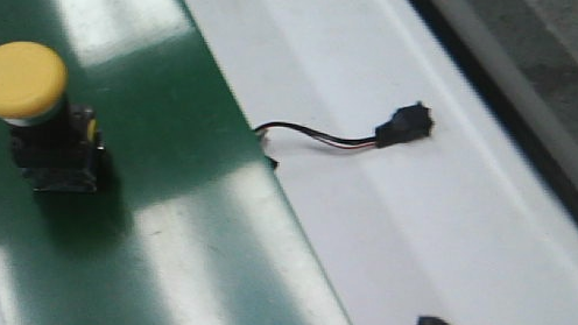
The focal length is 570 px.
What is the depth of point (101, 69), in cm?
32.7
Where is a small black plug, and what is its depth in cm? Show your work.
Position in the image: (411, 124)
Edge pixels: (375, 132), (429, 117)
Apparent span = sqrt((429 - 375)**2 + (132 - 117)**2) = 56 px
Actual span ~ 3.8 cm
Depth = focal length * actual span / apparent span = 570 * 3.8 / 56 = 38.7 cm
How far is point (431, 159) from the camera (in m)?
0.38
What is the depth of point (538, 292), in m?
0.34
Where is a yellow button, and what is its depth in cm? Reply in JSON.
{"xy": [18, 80], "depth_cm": 21.4}
